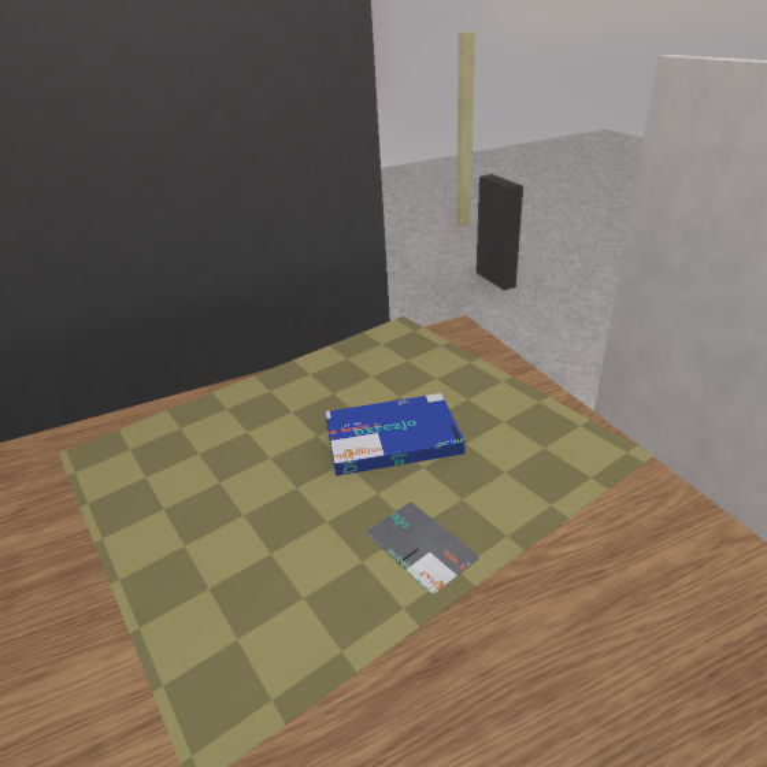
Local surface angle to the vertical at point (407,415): 90 deg
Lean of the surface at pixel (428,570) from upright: 90 deg
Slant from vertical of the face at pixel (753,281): 0 deg
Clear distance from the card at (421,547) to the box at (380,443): 52 mm
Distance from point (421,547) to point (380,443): 126 mm
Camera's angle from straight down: 56 deg
